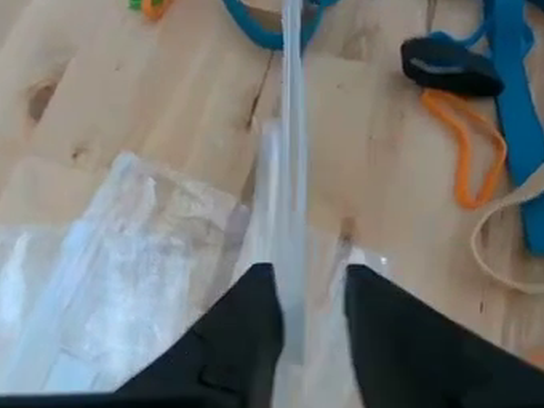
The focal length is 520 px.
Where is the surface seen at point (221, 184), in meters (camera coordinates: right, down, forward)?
(-0.027, -0.010, 0.278)

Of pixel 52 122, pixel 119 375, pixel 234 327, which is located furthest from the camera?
pixel 52 122

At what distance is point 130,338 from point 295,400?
82 mm

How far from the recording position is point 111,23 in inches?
12.38

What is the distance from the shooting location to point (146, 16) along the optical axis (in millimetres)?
316

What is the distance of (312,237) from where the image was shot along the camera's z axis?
0.27m

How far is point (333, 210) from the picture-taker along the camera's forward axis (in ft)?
0.90

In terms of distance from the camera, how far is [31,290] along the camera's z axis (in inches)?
9.91

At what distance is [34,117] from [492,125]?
0.26 m

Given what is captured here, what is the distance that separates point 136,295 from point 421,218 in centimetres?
15.1

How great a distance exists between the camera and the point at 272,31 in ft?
1.02

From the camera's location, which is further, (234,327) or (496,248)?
(496,248)

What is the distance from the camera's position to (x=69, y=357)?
24.0 centimetres

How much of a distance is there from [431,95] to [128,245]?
0.19 m

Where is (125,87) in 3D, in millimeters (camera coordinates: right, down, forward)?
(-85, -68, 298)

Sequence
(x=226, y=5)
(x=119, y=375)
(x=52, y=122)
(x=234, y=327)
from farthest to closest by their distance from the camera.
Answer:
1. (x=226, y=5)
2. (x=52, y=122)
3. (x=119, y=375)
4. (x=234, y=327)

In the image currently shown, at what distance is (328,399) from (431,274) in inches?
3.16

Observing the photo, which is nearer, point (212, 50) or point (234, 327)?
point (234, 327)

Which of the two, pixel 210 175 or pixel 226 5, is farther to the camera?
pixel 226 5

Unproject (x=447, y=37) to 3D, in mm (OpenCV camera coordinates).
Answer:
(106, -101, 312)

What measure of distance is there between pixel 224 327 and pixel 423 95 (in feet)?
0.84

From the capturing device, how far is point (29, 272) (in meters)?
0.26

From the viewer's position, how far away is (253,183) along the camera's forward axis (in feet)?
0.91
